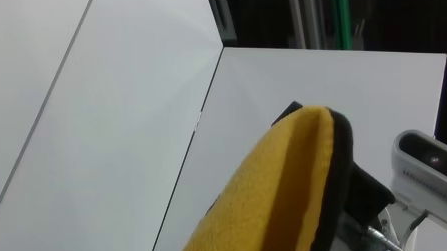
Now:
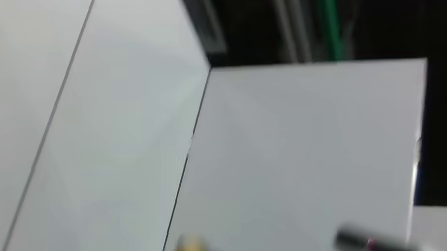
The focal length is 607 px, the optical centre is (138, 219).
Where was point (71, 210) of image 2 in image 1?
[71, 175]
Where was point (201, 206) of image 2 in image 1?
[204, 186]
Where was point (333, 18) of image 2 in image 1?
[347, 13]
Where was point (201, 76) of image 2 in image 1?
[214, 53]
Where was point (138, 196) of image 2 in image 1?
[140, 169]
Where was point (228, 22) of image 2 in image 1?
[240, 9]
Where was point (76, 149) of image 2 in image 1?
[81, 111]
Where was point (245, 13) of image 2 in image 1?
[258, 1]
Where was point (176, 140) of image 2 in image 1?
[184, 115]
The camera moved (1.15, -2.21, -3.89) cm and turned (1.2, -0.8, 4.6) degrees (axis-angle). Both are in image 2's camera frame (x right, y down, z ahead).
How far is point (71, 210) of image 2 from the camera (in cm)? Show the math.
In image 1: (71, 175)
Lens distortion: small
With the camera's turn undone = (71, 175) rotated by (-1.2, 0.8, -4.6) degrees = (77, 193)
Parallax in y = 193 − 210 = -17 px
Pixels from centre = 193 − 219 = -26 px
Depth = (focal length × move down − pixels from centre × move ahead) / parallax = (607 × (-2.21) − (-26) × (-3.89)) / (-17) = (-1341.47 − 101.14) / (-17) = -1442.61 / (-17) = 84.9 cm
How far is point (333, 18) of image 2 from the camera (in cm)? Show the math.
In image 1: (347, 13)
Lens distortion: small
With the camera's turn undone = (347, 13) rotated by (-1.2, 0.8, -4.6) degrees = (338, 10)
Parallax in y = 10 − 18 = -8 px, too small to triangulate
Estimated depth ≈ 301.4 cm
